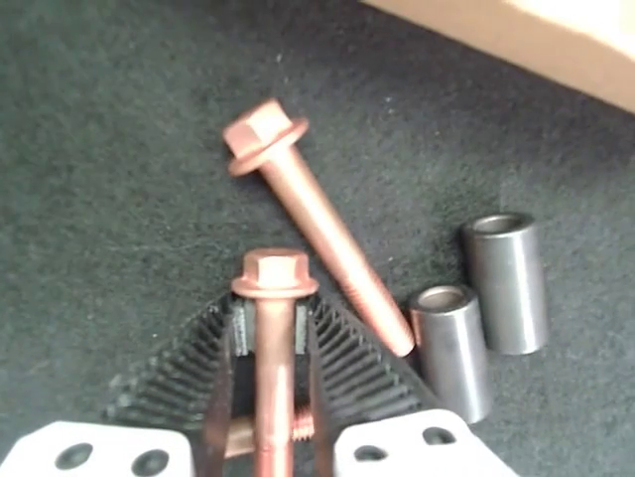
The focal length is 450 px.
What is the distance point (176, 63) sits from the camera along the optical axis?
0.11 metres

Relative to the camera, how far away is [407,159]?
0.417 ft

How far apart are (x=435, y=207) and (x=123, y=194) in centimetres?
8.7

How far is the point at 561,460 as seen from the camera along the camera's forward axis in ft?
0.53

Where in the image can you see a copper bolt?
(272, 347)

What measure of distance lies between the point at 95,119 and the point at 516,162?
0.11 metres

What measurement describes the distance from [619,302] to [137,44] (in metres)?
0.16

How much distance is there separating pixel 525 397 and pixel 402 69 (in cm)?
11.4

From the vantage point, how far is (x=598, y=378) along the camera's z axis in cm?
15.0

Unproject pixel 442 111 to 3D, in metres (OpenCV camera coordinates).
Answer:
(0.036, -0.033, 0.123)

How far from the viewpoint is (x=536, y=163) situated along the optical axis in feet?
0.42

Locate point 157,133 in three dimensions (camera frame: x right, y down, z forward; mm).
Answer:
(-40, -26, 118)

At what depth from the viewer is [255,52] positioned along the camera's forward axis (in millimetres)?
116

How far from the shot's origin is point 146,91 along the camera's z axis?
116mm

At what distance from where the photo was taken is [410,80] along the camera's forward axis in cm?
12.0
